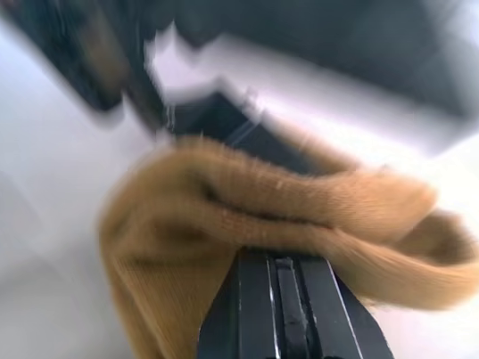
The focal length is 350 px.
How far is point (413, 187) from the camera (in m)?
0.089
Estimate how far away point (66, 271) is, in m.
0.130
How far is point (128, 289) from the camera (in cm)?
9.0
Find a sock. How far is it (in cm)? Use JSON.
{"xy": [251, 214], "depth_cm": 8.1}
